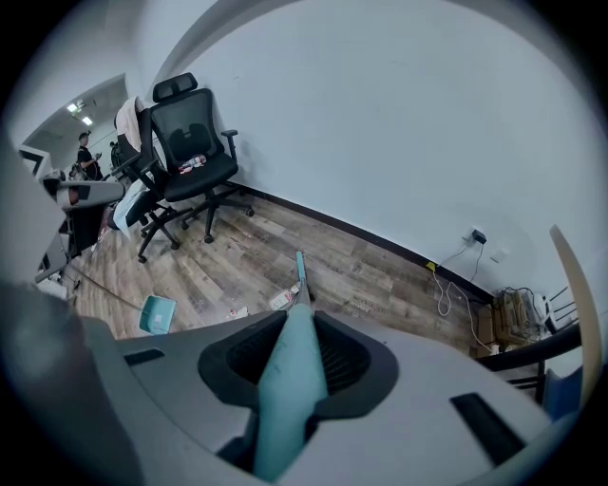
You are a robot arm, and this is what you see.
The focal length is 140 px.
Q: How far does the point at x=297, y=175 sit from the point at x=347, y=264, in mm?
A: The distance is about 662 mm.
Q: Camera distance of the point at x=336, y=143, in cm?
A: Somewhere near 63.5 cm.
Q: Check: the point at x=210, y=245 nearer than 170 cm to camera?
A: yep
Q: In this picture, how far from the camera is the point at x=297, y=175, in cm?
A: Estimated at 90.9 cm.
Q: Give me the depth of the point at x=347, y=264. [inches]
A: It's 33.6 in away.
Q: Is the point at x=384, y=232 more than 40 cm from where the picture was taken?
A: yep
